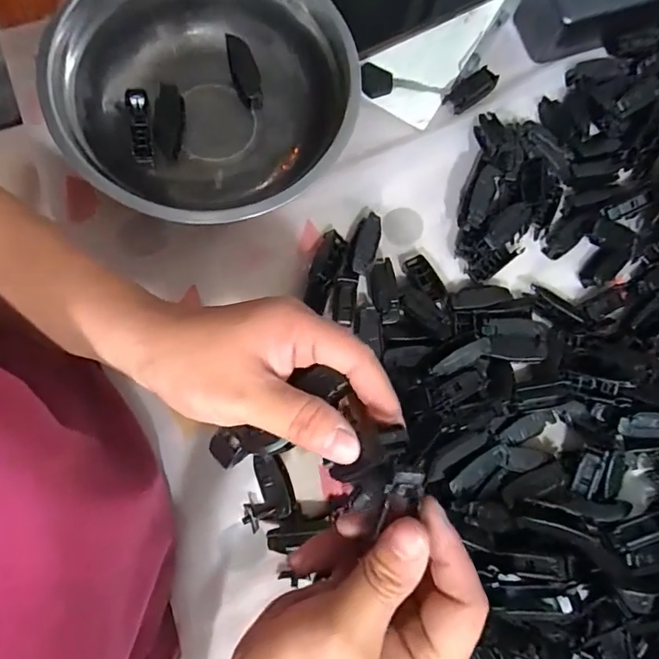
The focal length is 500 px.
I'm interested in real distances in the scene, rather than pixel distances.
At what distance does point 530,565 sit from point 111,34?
0.46 metres

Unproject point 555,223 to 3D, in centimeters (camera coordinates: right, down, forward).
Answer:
(18.1, -8.4, 39.7)

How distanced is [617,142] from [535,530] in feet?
1.01

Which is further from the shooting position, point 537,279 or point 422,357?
point 537,279

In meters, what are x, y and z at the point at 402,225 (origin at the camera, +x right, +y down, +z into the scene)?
(0.057, -0.081, 0.388)

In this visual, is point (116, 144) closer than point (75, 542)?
No

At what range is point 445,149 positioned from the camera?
1.290 ft

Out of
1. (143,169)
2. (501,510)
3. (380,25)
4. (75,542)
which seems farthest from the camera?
(380,25)

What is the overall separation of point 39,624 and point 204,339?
0.12m

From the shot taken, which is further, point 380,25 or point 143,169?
point 380,25

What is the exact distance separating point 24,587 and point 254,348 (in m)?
0.12

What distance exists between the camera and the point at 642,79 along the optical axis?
0.40m

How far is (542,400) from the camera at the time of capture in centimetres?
35.0

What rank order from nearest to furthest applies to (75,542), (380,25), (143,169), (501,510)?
(75,542)
(501,510)
(143,169)
(380,25)

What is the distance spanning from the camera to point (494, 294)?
37.1cm

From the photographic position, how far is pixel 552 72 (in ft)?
1.37

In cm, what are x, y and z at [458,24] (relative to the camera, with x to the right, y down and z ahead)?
(10.7, -25.3, 41.2)

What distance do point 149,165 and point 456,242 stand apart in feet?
0.79

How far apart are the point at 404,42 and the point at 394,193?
0.419 ft

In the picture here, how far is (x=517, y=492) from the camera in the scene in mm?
341

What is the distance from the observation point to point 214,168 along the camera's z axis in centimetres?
38.3

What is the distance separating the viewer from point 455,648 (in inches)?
7.08

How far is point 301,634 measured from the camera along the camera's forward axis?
18.4cm
